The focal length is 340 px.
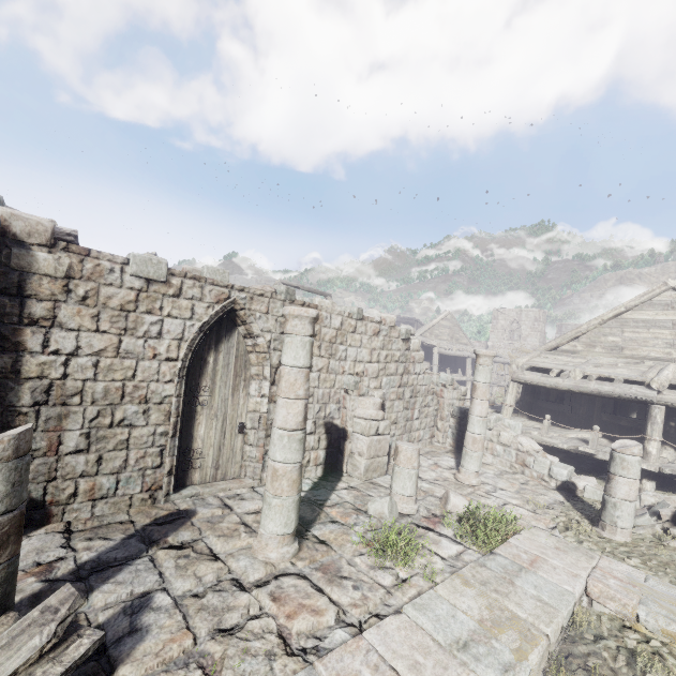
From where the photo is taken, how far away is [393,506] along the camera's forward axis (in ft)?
24.7

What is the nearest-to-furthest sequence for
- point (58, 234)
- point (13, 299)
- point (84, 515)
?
point (13, 299), point (58, 234), point (84, 515)

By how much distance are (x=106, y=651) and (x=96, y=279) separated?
507 centimetres

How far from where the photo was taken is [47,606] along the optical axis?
3.15 metres

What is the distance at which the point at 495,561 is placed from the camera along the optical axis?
5640 mm

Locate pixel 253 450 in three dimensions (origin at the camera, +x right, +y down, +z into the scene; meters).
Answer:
(-1.98, 2.64, 8.02)

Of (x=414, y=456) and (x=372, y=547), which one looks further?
(x=414, y=456)

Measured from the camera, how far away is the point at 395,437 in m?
11.7

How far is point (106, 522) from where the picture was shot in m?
5.85

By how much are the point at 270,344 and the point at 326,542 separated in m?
4.27

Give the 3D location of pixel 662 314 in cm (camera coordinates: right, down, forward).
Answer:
(1217, -87, 1291)

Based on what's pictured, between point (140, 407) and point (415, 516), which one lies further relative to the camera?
point (415, 516)

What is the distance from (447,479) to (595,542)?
3.71 meters

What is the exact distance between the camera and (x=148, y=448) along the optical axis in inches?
255

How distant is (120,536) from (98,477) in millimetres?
1128

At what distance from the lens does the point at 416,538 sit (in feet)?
21.9

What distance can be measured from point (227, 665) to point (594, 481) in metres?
11.4

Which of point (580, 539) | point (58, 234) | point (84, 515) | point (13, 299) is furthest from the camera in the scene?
point (580, 539)

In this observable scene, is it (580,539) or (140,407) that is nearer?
(140,407)

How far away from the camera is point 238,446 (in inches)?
314

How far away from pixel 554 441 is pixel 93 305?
48.2ft

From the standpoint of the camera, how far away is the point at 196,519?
20.5 ft

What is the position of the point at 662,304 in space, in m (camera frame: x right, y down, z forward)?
(12.18, -1.23, 12.92)
